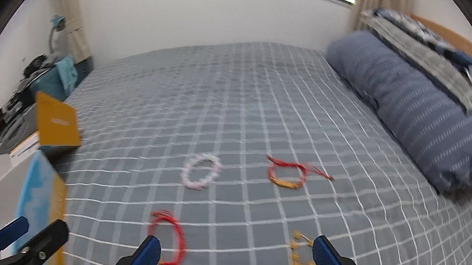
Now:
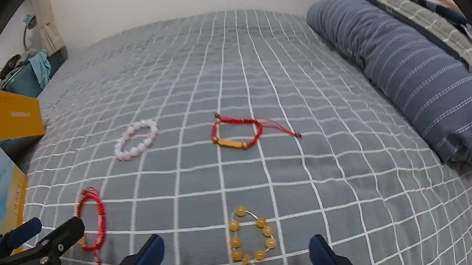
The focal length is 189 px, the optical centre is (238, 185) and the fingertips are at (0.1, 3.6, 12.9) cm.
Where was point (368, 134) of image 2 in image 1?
[381, 176]
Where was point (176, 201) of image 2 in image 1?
[250, 227]
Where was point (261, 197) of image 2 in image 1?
[310, 225]
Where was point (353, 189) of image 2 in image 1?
[369, 219]
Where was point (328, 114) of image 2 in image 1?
[351, 159]
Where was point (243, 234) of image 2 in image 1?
[299, 251]
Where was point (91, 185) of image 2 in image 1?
[163, 208]
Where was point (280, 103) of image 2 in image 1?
[315, 149]
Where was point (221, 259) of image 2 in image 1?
out of view
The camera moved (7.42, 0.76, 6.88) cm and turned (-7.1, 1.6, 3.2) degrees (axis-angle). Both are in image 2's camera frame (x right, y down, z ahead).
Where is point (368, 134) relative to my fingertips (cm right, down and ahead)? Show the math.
Match in image 1: (381, 176)
Lens distortion: too large to triangulate
Estimated depth ~ 23.8 cm
Right of the camera ~ 20.5 cm
Down from the camera ~ -8.1 cm
Offset = (right, down, depth) - fingertips = (20.5, -8.1, 23.8) - (0.1, 3.6, 12.9) = (20.4, -11.7, 10.9) cm
Between the fingers? no
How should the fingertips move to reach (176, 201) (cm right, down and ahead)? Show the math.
Match in image 1: (250, 227)
Lens distortion: small
Corrected for the turn = (250, 227) rotated by (7.1, -1.6, -3.2) degrees = (246, 202)
Parallax in x = 246 - 176 = 70 px
Pixels from centre = 246 - 238 = 8 px
Depth = (focal length * move right - pixels from centre * move ahead) / parallax = (189 * 7.42 - 8 * 6.88) / 70 = (1402.38 - 55.04) / 70 = 1347.34 / 70 = 19.2 cm
Right of the camera ~ -6.5 cm
Down from the camera ~ 1.6 cm
Offset = (right, down, depth) - fingertips = (-6.5, 1.6, 19.2) - (0.1, 3.6, 12.9) = (-6.6, -2.0, 6.3) cm
Between the fingers? no
